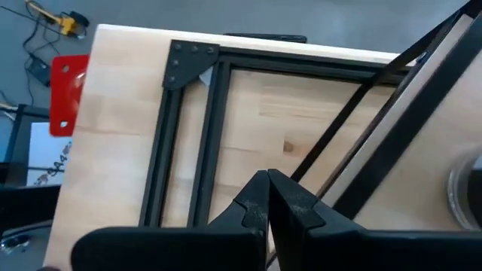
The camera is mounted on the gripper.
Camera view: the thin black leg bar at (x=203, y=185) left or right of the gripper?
Left.
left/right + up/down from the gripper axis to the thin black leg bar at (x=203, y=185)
Left 0.056 meters / down 0.095 meters.
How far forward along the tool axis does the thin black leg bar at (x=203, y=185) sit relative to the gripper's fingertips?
Roughly 0.152 meters.
